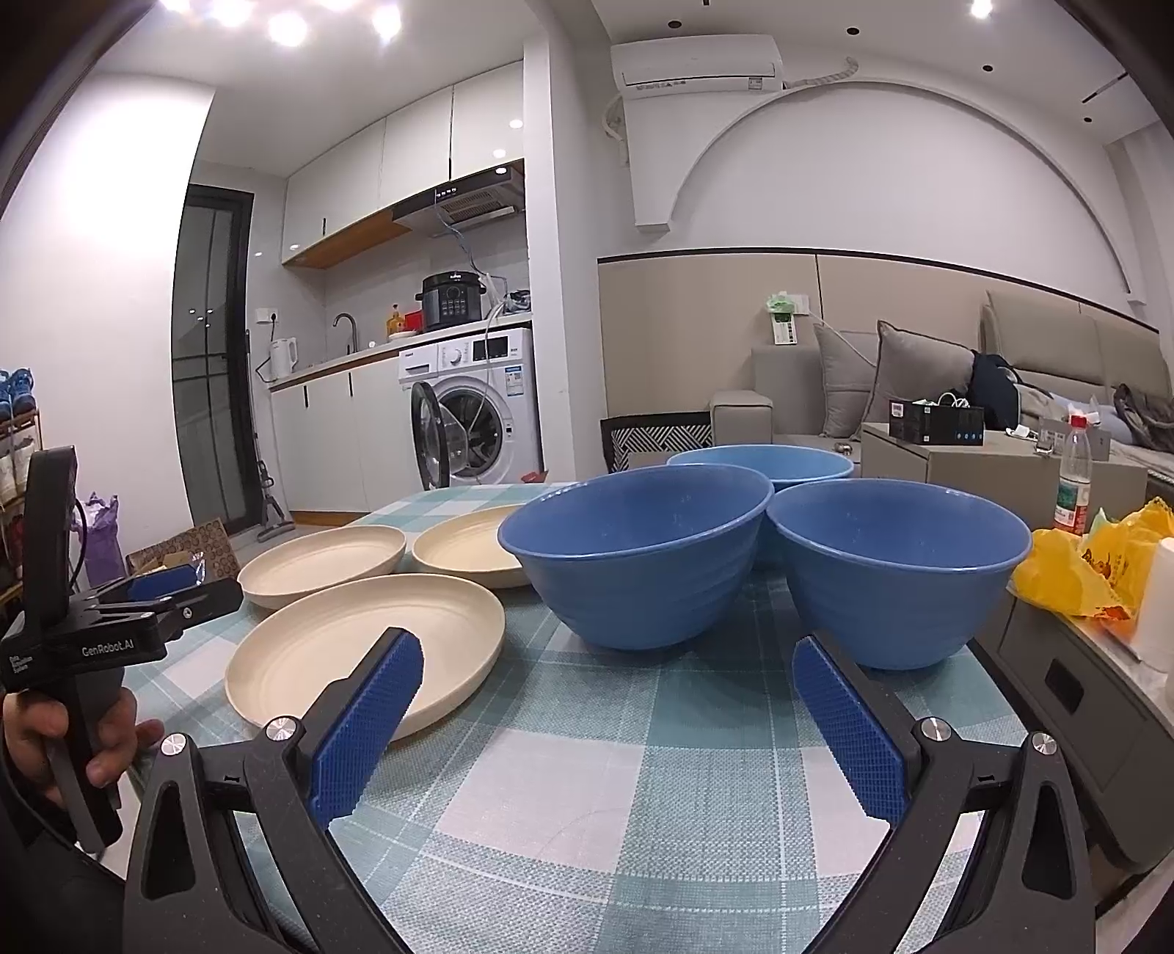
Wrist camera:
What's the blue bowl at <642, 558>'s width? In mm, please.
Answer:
118 millimetres
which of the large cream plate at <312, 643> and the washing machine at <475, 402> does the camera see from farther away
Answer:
The washing machine
